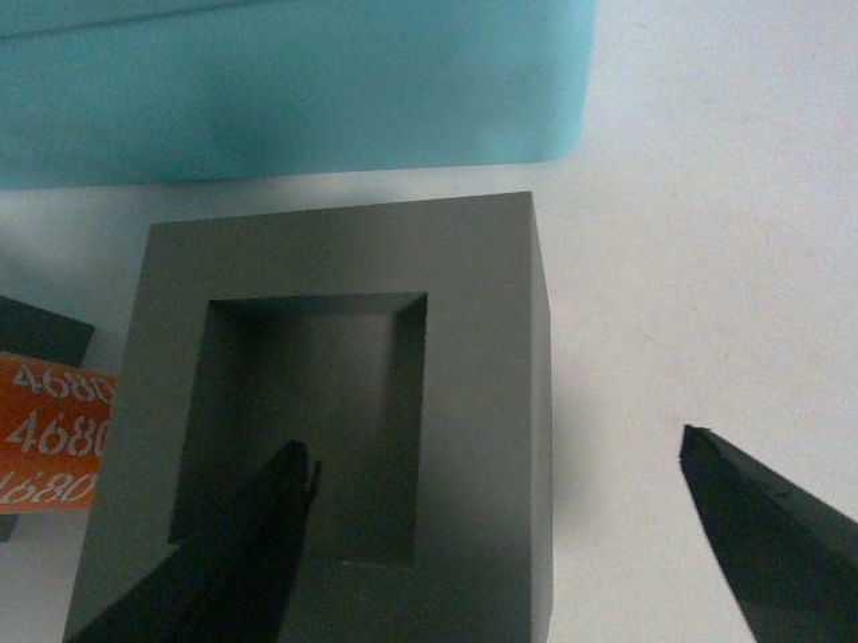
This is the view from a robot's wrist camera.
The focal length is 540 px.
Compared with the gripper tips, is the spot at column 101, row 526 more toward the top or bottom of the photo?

Bottom

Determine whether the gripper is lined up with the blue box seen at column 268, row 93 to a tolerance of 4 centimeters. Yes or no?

No

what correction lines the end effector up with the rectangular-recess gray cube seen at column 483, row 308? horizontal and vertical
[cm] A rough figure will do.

0 centimeters to the right, 2 centimeters up

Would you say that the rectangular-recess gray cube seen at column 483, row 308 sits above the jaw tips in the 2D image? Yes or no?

Yes

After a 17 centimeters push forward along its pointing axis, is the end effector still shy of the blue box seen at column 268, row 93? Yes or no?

No

